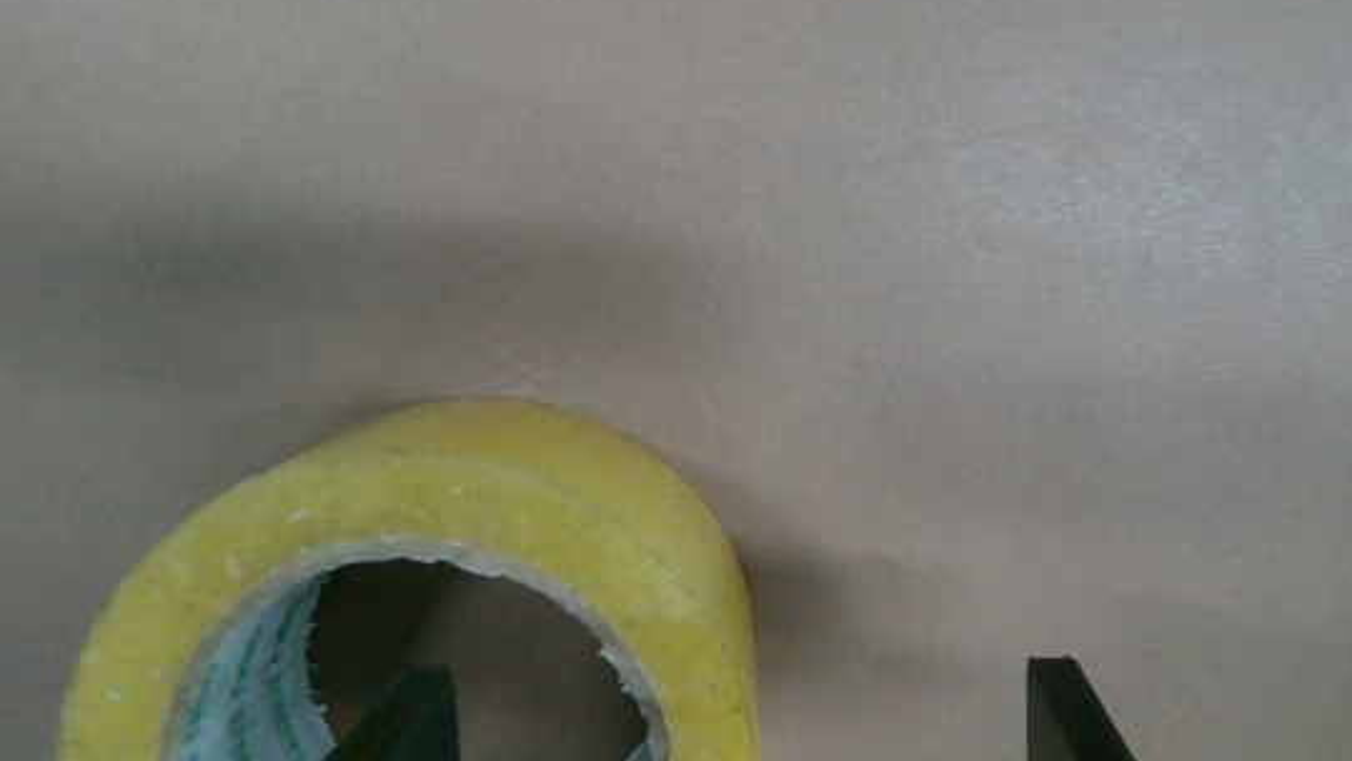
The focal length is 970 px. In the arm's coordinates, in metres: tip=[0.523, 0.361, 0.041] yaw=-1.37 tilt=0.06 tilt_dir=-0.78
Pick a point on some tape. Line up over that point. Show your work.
Tape: pixel (191, 704)
Where the gripper would land: (743, 679)
Error right in the picture ≈ -0.091 m
Error up in the picture ≈ 0.000 m
Picture right, in the arm's axes = (cos(yaw), sin(yaw)) = (cos(-1.37), sin(-1.37)) = (0.199, -0.980)
Picture up, in the arm's axes = (-sin(yaw), cos(yaw)) = (0.980, 0.199)
Move = error right × picture right + error up × picture up = -0.091 × (0.199, -0.980) + 0.000 × (0.980, 0.199) = (-0.018, 0.089) m
Goal = tip + move = (0.523, 0.361) + (-0.018, 0.089) = (0.505, 0.450) m
Distance to move = √((-0.018)² + 0.089²) = 0.091 m
Lined up already (within 0.02 m)? 0.091 ≥ 0.02, so no
